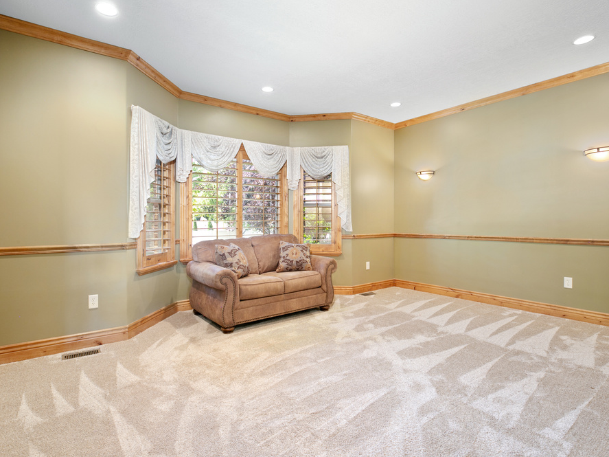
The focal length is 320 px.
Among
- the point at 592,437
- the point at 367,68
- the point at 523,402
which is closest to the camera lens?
the point at 592,437

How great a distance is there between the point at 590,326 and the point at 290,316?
318 cm

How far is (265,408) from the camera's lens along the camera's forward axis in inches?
76.6

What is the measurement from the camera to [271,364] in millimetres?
2545

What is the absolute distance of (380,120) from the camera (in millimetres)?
5253

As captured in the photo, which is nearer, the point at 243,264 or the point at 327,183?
the point at 243,264

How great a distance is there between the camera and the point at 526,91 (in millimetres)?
4036

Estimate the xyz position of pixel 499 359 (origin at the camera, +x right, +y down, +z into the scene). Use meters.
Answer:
(1.58, 1.07, 2.69)

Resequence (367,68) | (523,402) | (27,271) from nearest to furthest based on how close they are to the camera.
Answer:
(523,402) → (27,271) → (367,68)

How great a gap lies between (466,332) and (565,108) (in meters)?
2.79

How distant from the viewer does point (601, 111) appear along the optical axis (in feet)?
11.7

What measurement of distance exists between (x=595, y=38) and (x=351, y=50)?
84.7 inches

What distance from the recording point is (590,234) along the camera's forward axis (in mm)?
3635

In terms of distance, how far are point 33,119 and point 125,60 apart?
98cm

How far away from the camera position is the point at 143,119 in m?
3.19

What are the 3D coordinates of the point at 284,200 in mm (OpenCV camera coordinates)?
(-313, -428, 4896)

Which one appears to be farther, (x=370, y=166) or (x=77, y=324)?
(x=370, y=166)

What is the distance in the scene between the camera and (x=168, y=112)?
12.4 feet

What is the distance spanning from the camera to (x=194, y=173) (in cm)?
409

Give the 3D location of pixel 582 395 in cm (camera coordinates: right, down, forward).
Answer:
(179, 108, 217)

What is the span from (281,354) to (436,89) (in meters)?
3.59

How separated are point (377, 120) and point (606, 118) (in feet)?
8.79

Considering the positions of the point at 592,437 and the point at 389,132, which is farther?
the point at 389,132
